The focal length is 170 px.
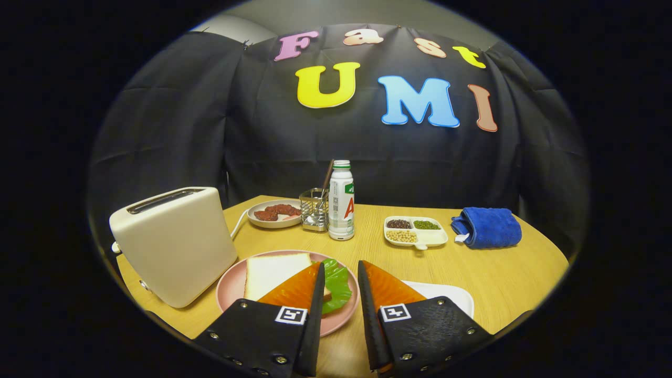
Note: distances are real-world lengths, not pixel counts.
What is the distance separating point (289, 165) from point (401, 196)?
1.673 feet

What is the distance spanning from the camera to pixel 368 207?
2.031ft

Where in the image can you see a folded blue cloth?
[489,227]

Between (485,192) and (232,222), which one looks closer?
(232,222)

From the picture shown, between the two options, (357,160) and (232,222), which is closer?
(232,222)

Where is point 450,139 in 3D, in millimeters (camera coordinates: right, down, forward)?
(453, -268, 572)

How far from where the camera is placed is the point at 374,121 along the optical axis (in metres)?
0.63

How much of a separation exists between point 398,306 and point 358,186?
2.126 feet

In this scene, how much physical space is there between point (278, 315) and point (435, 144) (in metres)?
0.74

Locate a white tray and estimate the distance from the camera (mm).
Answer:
[446, 291], 187 mm

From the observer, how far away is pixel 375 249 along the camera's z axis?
35.4 centimetres

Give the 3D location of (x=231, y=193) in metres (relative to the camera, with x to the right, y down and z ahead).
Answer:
(-0.640, -0.015, 0.855)

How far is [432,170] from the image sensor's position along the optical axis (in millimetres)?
625

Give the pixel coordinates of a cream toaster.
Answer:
(178, 247)

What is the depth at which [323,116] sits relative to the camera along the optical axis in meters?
0.66

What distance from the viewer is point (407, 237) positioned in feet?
1.20

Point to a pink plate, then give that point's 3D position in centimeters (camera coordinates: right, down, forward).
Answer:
[231,286], at (-16.5, 15.6, 18.3)

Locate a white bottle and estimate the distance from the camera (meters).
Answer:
(341,201), 0.367 meters

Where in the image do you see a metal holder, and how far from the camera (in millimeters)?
(313,210), 438 millimeters

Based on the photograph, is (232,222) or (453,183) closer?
(232,222)

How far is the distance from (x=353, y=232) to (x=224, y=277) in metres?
0.30

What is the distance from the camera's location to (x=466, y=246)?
318 millimetres

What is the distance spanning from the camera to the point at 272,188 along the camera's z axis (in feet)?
2.56
